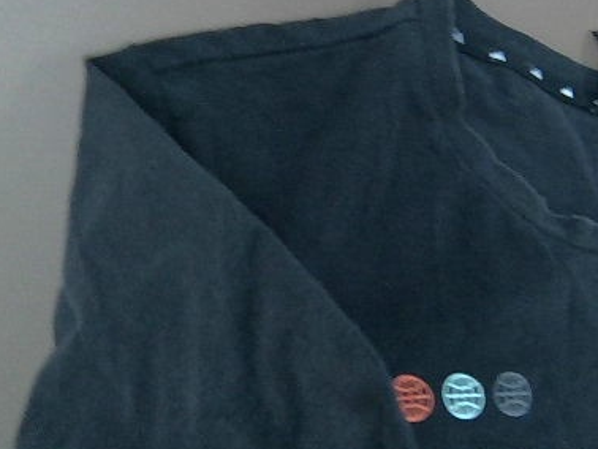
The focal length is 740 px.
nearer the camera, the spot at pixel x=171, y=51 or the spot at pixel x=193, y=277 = the spot at pixel x=193, y=277
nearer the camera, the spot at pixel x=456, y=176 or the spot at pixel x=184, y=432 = the spot at pixel x=184, y=432
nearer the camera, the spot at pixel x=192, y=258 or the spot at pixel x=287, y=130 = the spot at pixel x=192, y=258
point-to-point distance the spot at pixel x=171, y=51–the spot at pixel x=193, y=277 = 0.096 meters
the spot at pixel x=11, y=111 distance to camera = 0.280 meters
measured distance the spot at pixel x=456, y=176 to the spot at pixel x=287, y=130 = 0.073 meters
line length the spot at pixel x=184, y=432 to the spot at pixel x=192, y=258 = 0.057 meters
